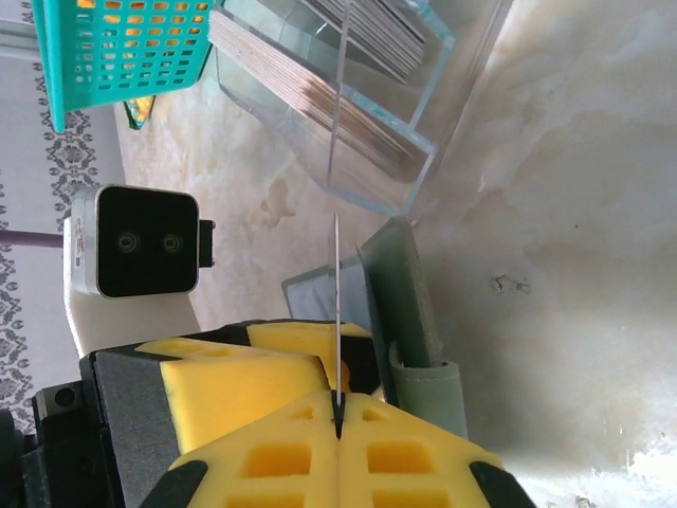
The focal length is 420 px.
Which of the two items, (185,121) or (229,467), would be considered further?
(185,121)

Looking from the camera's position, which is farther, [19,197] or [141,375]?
[19,197]

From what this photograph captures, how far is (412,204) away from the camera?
0.546 feet

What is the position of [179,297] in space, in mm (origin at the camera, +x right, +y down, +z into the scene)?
(-73, 18, 190)

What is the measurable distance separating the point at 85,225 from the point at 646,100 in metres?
0.174

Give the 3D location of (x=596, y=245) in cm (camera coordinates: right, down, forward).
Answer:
(7.0, -0.4, 11.3)

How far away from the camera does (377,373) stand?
0.127 metres

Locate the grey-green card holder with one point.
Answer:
(404,307)

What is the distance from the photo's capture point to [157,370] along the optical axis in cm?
10.3

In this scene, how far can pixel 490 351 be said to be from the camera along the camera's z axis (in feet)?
0.477

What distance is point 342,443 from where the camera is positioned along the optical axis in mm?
68

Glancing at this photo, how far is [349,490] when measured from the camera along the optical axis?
56mm

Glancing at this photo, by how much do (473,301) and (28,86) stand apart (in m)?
0.827

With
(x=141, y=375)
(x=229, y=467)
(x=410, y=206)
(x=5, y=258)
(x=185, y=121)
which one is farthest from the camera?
(x=5, y=258)

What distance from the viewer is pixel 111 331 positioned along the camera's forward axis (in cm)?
16.4

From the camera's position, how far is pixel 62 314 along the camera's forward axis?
2.177 ft

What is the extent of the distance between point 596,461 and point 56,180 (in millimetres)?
806

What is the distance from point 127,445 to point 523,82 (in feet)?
0.502
